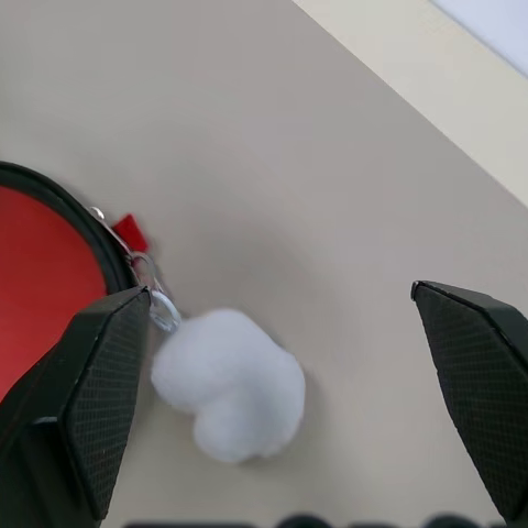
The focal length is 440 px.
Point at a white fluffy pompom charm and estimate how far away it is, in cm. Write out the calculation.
Position in the image: (221, 371)
Edge pixels: (171, 336), (289, 440)
Size in pixels = √((289 - 171)² + (440 - 336)²) = 157 px
Real size ≈ 7.3 cm
Depth = focal length × real size / size in pixels = 440 × 7.3 / 157 = 20.5 cm
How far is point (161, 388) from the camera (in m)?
0.194
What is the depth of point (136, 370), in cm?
9.1
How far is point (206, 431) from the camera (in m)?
0.193
